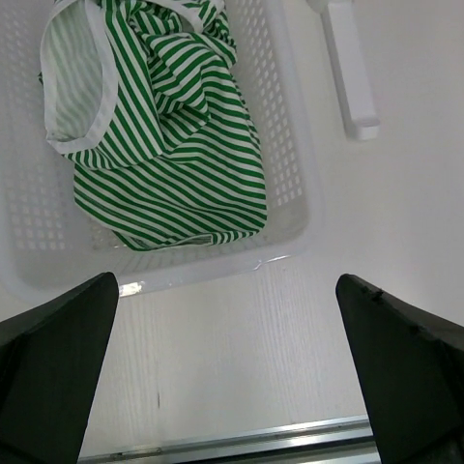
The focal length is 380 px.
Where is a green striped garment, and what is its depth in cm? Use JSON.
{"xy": [166, 145], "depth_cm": 34.9}
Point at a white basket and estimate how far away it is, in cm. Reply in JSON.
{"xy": [302, 208], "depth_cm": 31.8}
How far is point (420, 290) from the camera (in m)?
0.413
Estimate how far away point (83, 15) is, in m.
0.310
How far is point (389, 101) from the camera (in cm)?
43.1
